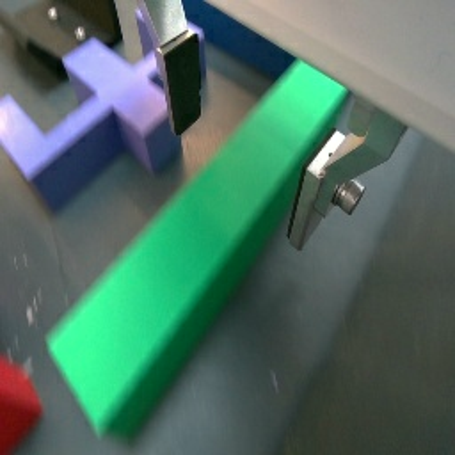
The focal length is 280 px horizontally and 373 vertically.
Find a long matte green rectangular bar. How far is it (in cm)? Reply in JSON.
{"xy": [119, 349], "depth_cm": 11.3}
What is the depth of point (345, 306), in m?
0.156
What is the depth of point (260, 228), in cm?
15.4
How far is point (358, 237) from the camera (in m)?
0.175
